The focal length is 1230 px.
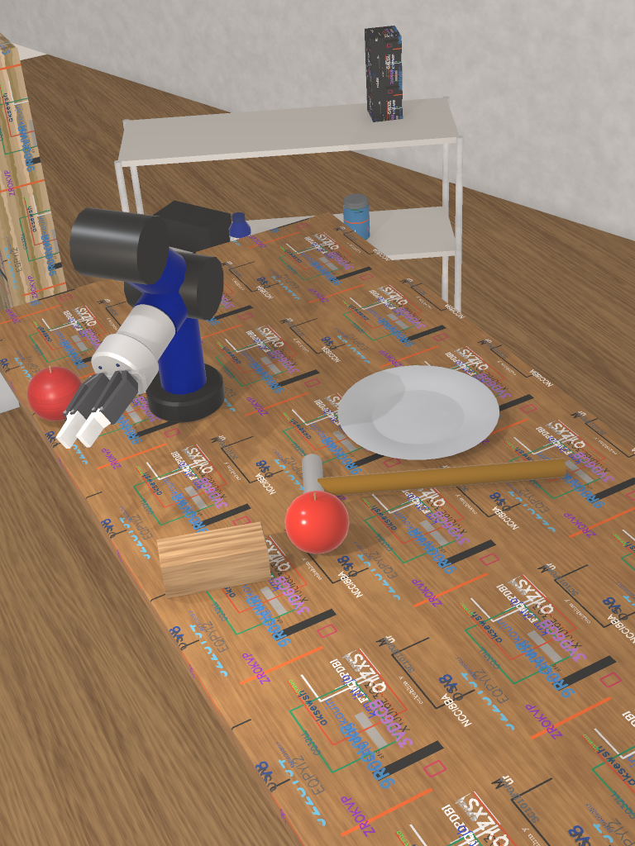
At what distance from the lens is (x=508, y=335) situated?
359.7cm

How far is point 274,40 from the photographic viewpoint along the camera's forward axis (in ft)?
15.448

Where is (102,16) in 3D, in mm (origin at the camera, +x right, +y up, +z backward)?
(-940, 1776, -5364)

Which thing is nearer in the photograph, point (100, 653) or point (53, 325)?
point (53, 325)

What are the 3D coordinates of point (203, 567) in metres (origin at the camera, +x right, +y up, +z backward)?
(-0.134, -0.171, -1.447)

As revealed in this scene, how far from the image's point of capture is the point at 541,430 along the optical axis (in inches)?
66.42

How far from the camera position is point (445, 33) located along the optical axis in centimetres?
413.6

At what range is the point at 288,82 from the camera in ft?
15.637

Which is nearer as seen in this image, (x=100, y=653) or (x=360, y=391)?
(x=360, y=391)

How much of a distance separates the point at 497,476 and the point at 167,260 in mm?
506

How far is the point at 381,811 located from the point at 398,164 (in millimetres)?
3634

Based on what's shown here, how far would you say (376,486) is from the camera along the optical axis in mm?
1584

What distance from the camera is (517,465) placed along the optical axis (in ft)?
5.212

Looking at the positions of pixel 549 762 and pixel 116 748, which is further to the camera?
pixel 116 748

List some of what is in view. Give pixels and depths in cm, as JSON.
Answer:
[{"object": "block", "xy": [213, 559], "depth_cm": 144.2}, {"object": "plate", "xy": [418, 412], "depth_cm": 173.0}]

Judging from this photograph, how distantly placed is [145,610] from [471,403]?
4.198 feet

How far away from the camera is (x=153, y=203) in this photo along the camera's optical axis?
4.438 meters

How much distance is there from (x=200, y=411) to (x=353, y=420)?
218 millimetres
